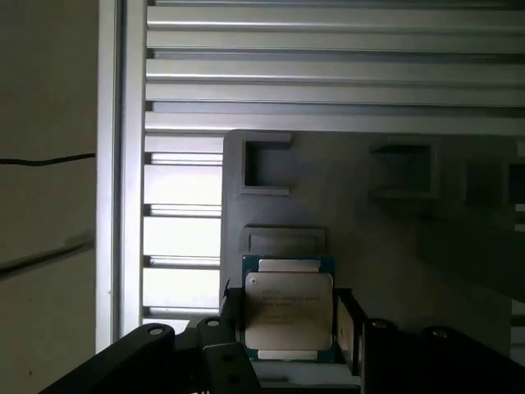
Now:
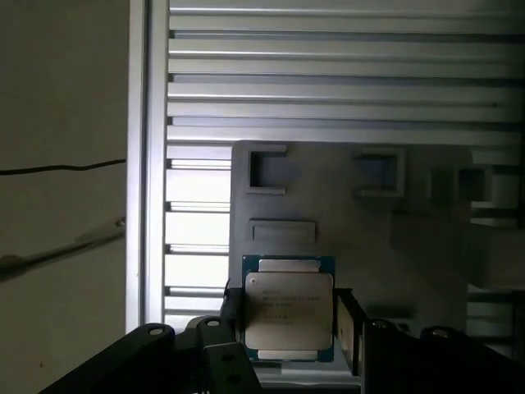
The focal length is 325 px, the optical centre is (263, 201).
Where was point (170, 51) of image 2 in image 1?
[149, 21]
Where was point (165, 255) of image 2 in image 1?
[143, 269]
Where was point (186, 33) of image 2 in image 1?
[169, 1]
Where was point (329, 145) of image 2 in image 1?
[342, 136]
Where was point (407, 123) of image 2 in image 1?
[437, 109]
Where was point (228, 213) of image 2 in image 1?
[219, 217]
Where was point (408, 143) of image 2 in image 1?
[439, 133]
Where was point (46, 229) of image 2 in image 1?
[36, 231]
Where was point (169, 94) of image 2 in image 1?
[148, 74]
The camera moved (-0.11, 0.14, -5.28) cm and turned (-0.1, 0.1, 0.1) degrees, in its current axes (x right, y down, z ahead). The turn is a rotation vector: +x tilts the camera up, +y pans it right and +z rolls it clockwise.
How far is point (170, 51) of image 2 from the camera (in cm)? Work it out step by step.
In image 1: (149, 21)
Lens distortion: small
Without the rotation = (149, 21) rotated by (0.1, -0.1, -0.1) degrees = (148, 20)
Shift in y = 20 - 51 = -31 px
Pixels from centre = 20 - 201 = -181 px
Depth = (focal length * move down - pixels from centre * move ahead) / shift = (325 * 0.14 - (-181) * (-5.28)) / (-31) = (45.5 - 955.68) / (-31) = -910.18 / (-31) = 29.4 cm
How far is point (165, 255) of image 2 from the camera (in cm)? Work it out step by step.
In image 1: (143, 269)
Lens distortion: small
Without the rotation = (143, 269) rotated by (0.1, -0.1, -0.1) degrees = (143, 269)
Shift in x = 143 - 165 = -22 px
Pixels from centre = 143 - 263 = -120 px
Depth = (focal length * move right - pixels from centre * move ahead) / shift = (325 * (-0.11) - (-120) * (-5.28)) / (-22) = (-35.75 - 633.6) / (-22) = -669.35 / (-22) = 30.4 cm
